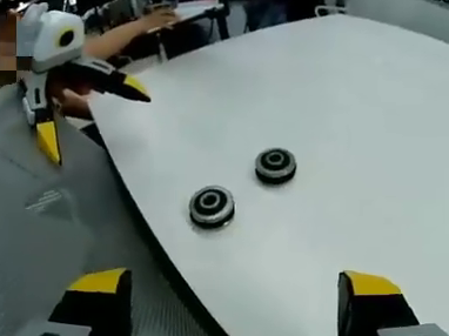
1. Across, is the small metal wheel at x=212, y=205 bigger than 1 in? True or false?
true
